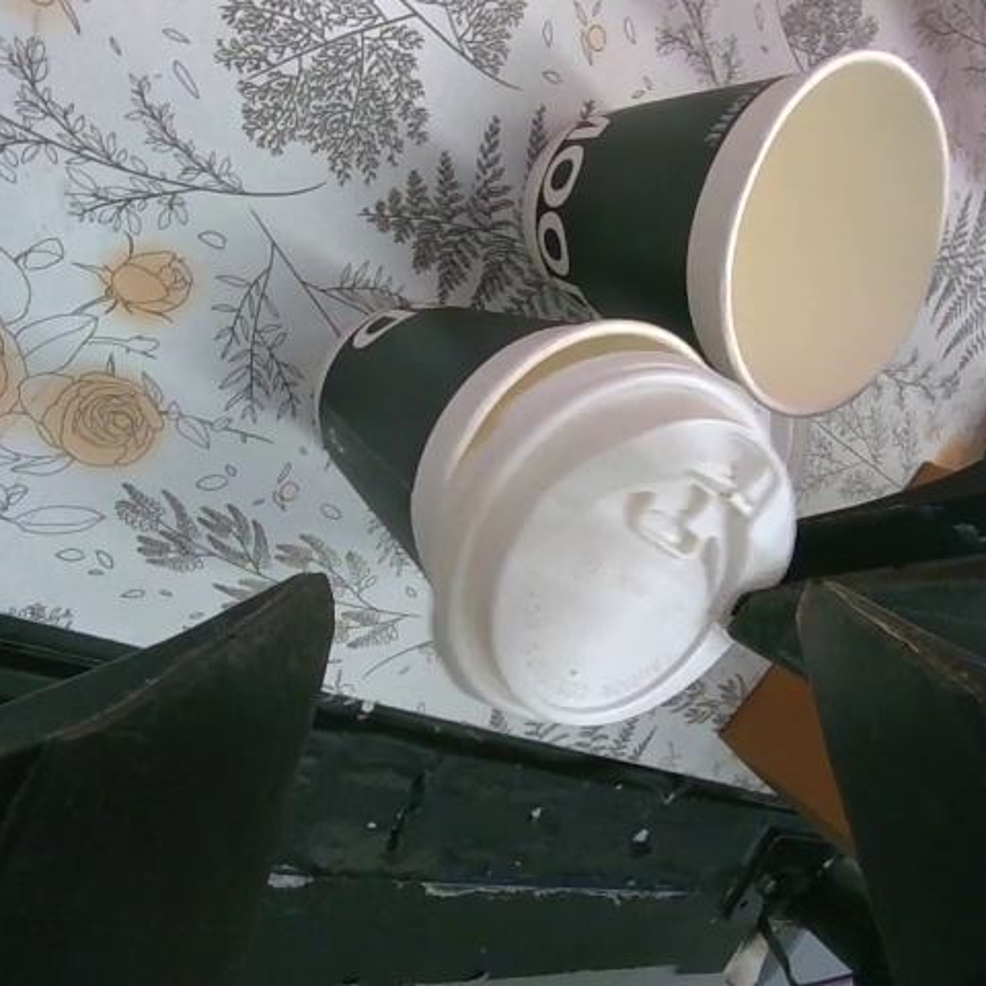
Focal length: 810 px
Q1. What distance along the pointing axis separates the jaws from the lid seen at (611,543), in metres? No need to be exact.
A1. The lid seen at (611,543) is 0.02 m ahead.

